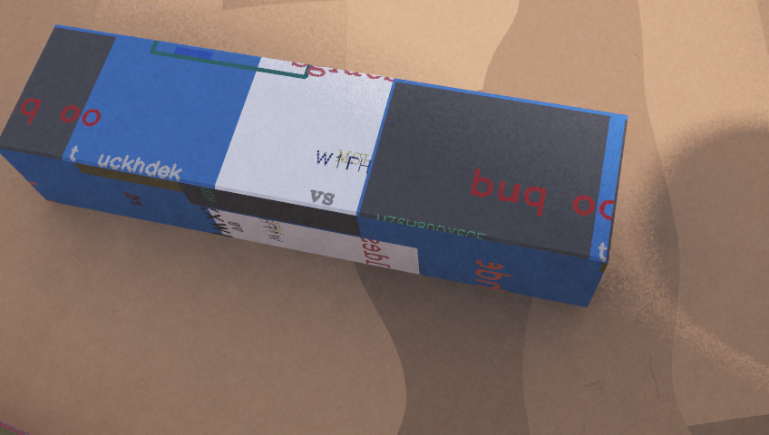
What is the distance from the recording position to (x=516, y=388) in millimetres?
239

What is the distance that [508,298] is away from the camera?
0.25m

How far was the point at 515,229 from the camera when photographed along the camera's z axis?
221mm

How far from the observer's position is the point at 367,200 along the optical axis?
0.746 ft

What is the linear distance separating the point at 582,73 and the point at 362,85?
0.281ft

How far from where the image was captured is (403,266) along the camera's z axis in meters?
0.25

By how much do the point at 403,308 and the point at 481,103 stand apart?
0.07m

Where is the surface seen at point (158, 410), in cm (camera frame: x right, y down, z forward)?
(-6.7, 5.7, 24.4)

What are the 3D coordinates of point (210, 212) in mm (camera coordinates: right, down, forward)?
(-53, -2, 250)

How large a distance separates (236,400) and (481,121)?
0.11m

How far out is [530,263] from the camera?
0.747ft

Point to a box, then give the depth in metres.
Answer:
(324,160), 0.234 metres

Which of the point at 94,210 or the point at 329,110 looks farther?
the point at 94,210

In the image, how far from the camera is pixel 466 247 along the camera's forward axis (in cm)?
22.8

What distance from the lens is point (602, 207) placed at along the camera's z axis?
0.22 meters

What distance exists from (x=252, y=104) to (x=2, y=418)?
0.12m

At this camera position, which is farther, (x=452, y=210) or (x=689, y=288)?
(x=689, y=288)

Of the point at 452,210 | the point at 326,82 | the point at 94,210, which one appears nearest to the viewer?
the point at 452,210
